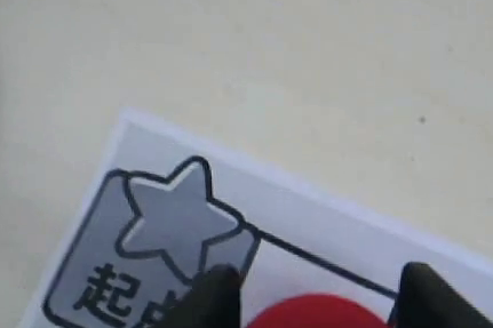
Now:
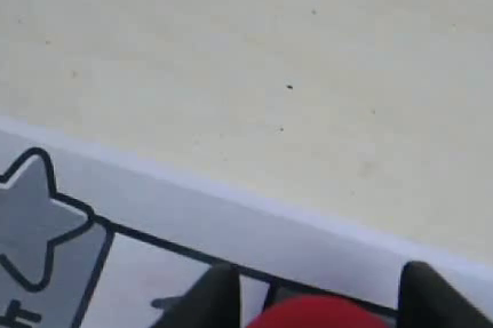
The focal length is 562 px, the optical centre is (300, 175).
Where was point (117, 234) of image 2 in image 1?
[262, 241]
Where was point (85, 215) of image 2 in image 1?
[236, 221]
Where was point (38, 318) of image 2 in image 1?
hidden
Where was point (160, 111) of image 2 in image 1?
[308, 134]
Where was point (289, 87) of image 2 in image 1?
[425, 124]
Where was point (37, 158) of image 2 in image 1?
[197, 165]
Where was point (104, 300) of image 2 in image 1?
[250, 298]
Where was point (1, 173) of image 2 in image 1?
[165, 175]
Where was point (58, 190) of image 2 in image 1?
[214, 196]
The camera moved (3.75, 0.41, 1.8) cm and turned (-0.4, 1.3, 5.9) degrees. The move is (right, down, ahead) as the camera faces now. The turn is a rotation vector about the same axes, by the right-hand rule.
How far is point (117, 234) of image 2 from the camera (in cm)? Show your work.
In image 1: (262, 241)
Lens distortion: small
Corrected for the turn = (262, 241) rotated by (0.4, -1.3, -5.9) degrees = (256, 241)
Disparity in x = 256 − 117 = 139 px
Pixels from centre = 256 − 300 = -44 px
Depth = (focal length × move right − pixels from centre × move ahead) / disparity = (562 × 3.75 − (-44) × 1.8) / 139 = (2107.5 − (-79.2)) / 139 = 2186.7 / 139 = 15.7 cm
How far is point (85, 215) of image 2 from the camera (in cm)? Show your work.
In image 1: (236, 221)
Lens distortion: small
Corrected for the turn = (236, 221) rotated by (0.4, -1.3, -5.9) degrees = (228, 224)
Disparity in x = 228 − 85 = 143 px
Pixels from centre = 228 − 300 = -72 px
Depth = (focal length × move right − pixels from centre × move ahead) / disparity = (562 × 3.75 − (-72) × 1.8) / 143 = (2107.5 − (-129.6)) / 143 = 2237.1 / 143 = 15.6 cm
